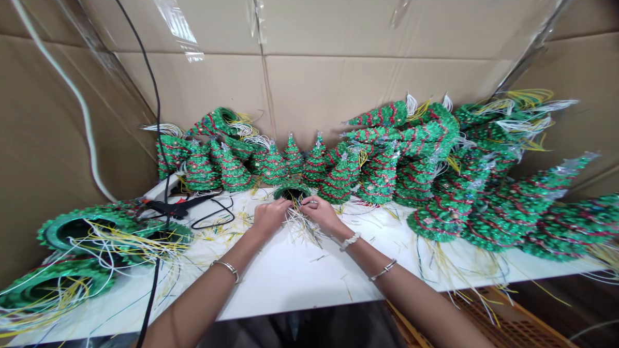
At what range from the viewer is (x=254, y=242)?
1.035 ft

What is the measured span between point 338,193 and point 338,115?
0.360m

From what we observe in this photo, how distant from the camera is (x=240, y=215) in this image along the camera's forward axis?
1.399 ft

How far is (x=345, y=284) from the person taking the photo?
28.6 cm

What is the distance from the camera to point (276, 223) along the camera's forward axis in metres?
0.353

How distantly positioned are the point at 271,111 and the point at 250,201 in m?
0.384

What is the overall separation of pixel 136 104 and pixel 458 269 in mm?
910

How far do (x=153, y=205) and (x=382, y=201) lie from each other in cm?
62.0

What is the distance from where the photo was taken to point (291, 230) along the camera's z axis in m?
0.386

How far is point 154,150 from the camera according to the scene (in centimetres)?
48.2

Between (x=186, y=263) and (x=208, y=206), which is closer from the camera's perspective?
(x=186, y=263)

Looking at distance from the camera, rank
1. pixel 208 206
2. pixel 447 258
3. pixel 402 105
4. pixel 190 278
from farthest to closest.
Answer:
1. pixel 402 105
2. pixel 208 206
3. pixel 447 258
4. pixel 190 278

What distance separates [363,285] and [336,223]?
142mm

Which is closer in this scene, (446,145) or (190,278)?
(190,278)

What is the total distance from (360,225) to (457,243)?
209 millimetres

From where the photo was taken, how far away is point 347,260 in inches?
12.91

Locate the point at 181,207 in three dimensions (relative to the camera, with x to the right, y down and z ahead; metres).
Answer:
(-0.343, 0.119, 0.416)

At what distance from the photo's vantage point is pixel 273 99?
1.634ft

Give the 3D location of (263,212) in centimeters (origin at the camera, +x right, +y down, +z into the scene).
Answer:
(-10.3, 11.4, 35.2)

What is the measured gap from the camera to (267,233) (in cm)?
33.8

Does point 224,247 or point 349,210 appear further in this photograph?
point 349,210

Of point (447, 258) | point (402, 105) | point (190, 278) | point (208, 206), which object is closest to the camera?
point (190, 278)

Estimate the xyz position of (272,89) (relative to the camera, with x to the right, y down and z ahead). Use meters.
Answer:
(-0.110, -0.331, 0.478)
